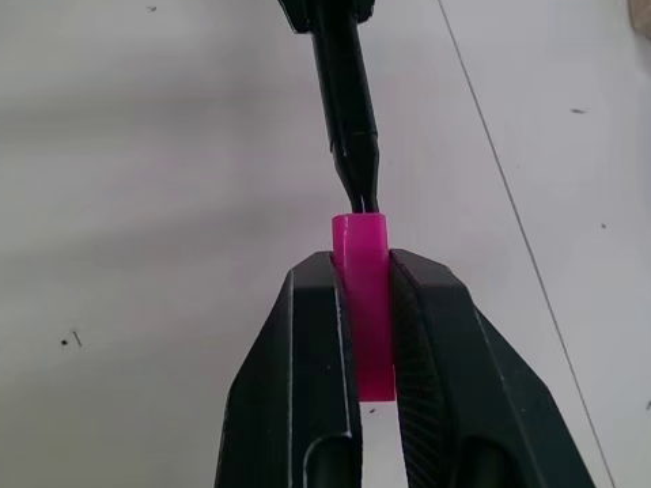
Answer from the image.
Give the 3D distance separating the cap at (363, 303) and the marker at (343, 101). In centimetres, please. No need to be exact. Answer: 4cm
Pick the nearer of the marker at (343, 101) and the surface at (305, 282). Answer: the surface at (305, 282)
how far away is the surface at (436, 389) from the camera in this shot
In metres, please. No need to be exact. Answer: 0.07m
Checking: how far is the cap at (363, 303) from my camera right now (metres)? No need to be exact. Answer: 0.09m
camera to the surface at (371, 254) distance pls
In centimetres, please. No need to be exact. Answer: 10cm
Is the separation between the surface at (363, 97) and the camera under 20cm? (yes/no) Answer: yes
